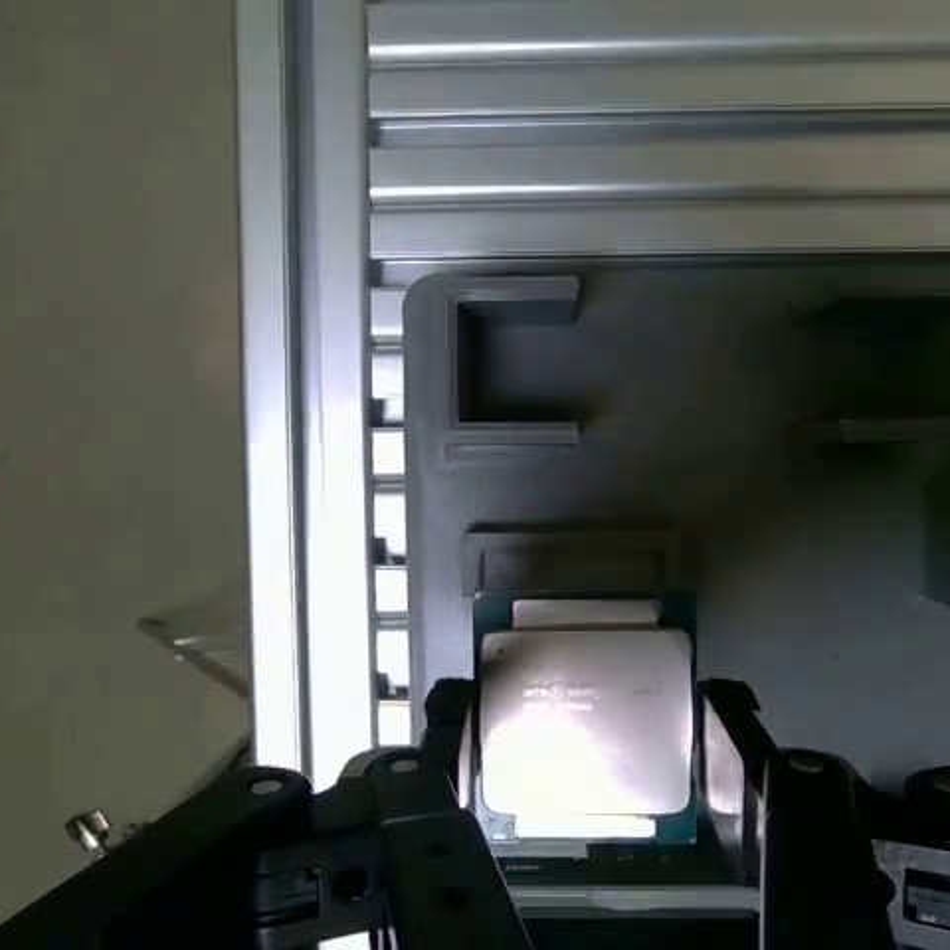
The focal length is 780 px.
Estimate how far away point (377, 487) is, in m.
0.223
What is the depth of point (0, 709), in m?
1.120
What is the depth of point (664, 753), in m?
0.138
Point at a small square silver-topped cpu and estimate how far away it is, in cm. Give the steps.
Pixel: (584, 723)
Edges: (585, 632), (585, 826)
Apparent size = 826 - 632 = 194 px
Physical size: about 3.4 cm
Distance = focal length * physical size / apparent size = 780 * 3.4 / 194 = 13.7 cm
